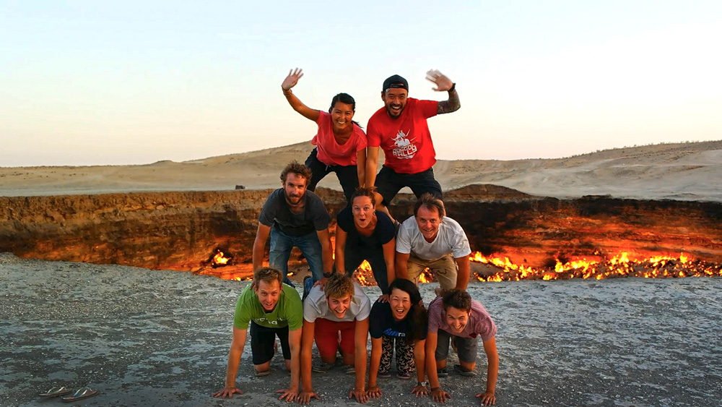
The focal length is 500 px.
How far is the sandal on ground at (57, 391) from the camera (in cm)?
405.9
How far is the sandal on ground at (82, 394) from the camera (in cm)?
403.9
